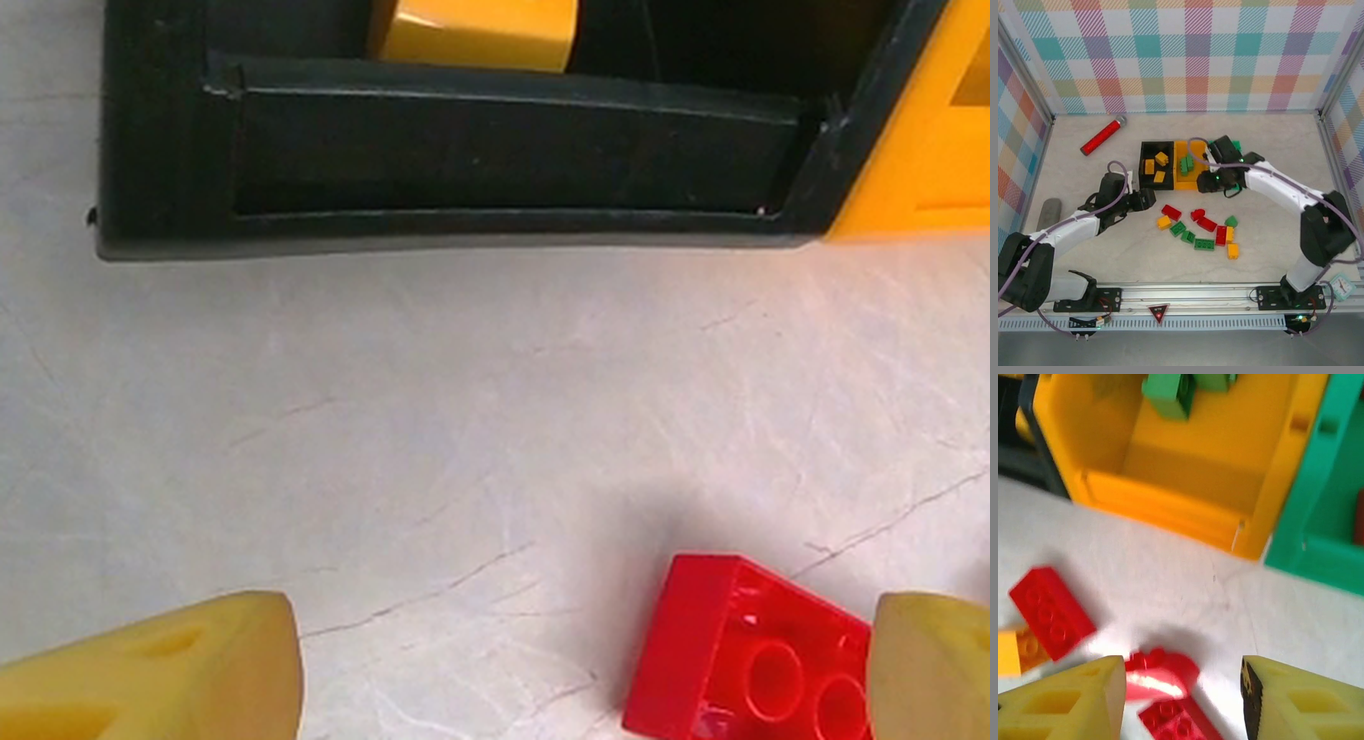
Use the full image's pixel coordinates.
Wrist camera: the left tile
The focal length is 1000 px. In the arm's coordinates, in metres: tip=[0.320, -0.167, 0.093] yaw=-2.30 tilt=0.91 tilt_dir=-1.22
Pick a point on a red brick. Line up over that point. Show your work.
Red brick: at (757, 691)
Going straight down, the gripper lands at: (334, 632)
Offset right in the picture ≈ 0.065 m
Offset up in the picture ≈ -0.010 m
Picture right, in the arm's axes = (cos(yaw), sin(yaw)) = (cos(-2.30), sin(-2.30)) = (-0.666, -0.746)
Picture up, in the arm's axes = (-sin(yaw), cos(yaw)) = (0.746, -0.666)
Move = offset right · picture right + offset up · picture up = 0.065 · (-0.666, -0.746) + (-0.010) · (0.746, -0.666) = (-0.051, -0.042) m
Goal = tip + move = (0.320, -0.167) + (-0.051, -0.042) = (0.269, -0.209) m
Length of the move = √((-0.051)² + (-0.042)²) = 0.066 m
Lined up to begin with (within 0.02 m)? 0.066 ≥ 0.02, so no
